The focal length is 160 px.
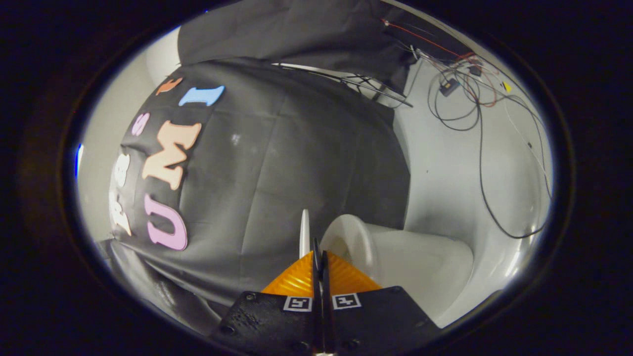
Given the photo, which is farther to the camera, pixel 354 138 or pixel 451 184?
pixel 354 138

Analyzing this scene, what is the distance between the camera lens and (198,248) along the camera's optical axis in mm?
523

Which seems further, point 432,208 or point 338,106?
point 338,106

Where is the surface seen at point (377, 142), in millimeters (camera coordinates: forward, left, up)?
(712, -272, 221)

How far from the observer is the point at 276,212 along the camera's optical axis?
1.929ft

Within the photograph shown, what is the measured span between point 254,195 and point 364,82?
111.7cm

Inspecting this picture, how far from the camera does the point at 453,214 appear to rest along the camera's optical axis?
358 millimetres

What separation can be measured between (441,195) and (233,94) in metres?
1.028

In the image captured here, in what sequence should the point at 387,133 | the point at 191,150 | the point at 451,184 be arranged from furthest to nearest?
the point at 387,133 → the point at 191,150 → the point at 451,184

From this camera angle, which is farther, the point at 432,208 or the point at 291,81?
the point at 291,81

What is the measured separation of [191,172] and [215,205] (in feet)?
0.690

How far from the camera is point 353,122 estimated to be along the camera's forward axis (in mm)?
690

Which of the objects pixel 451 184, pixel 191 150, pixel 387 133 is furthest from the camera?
pixel 387 133

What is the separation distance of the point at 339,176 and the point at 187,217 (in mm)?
729

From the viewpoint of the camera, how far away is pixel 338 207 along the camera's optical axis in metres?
0.641

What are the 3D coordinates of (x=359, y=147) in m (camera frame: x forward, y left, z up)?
(0.682, -0.170, 0.179)

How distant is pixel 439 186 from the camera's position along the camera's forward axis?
0.469m

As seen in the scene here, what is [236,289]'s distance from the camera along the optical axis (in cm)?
54.2

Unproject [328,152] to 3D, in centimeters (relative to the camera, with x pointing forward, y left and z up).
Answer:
(64.0, -2.9, 14.1)

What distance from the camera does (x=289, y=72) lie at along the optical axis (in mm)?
670

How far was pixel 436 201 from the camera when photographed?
0.462m

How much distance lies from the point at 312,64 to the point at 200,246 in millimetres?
1362

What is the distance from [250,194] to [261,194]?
0.147 ft
